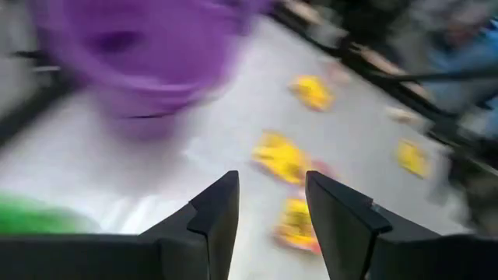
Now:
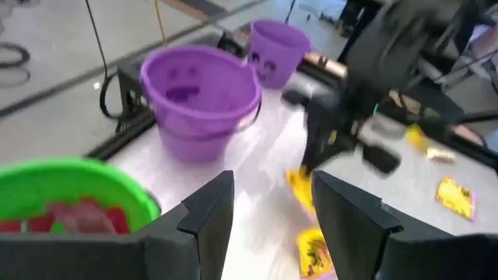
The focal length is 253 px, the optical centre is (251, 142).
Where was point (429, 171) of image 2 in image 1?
[391, 133]
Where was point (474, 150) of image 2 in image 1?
[424, 107]
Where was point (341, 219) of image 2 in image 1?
on the gripper
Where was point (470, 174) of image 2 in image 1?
[422, 133]
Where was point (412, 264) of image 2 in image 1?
on the gripper
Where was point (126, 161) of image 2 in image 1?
[39, 143]
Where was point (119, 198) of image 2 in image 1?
hidden
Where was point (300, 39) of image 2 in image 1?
out of view
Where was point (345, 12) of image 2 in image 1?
out of view
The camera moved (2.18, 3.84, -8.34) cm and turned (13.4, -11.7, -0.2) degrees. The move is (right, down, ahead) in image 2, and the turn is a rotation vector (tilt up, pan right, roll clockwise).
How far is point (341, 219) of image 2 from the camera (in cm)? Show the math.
Same point in image 1: it moves with the camera, so can't triangulate
Depth ≈ 8.1 cm
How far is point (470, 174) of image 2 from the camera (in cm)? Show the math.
Same point in image 1: (422, 133)
Lens distortion: small
Corrected for the turn = (422, 133) rotated by (-13.4, 11.7, 0.2) degrees = (516, 198)
Parallax in x = 516 - 470 = 46 px
Pixels from centre = 516 - 251 = 265 px
Depth = (focal length × move right - pixels from centre × move ahead) / parallax = (253 × 2.18 - 265 × (-8.34)) / 46 = (551.54 - (-2210.1)) / 46 = 2761.64 / 46 = 60.0 cm
